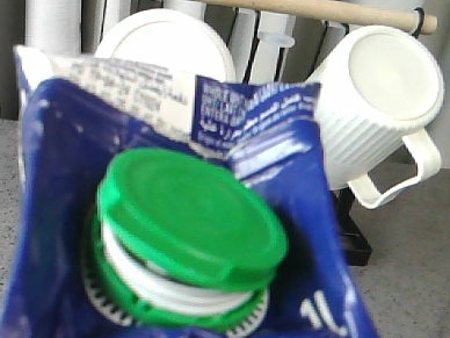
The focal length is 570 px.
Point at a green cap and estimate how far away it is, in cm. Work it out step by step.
Location: (178, 209)
Opposite edges: (107, 174), (277, 264)
Apparent size = √((277 - 107)² + (264 - 174)²) = 192 px
True size ≈ 2.7 cm
Depth = focal length · true size / apparent size = 570 · 2.7 / 192 = 8.0 cm
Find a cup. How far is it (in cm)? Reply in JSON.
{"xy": [380, 81], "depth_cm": 35.7}
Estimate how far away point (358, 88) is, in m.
0.352
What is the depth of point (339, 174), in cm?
40.9
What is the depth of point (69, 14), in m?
0.524
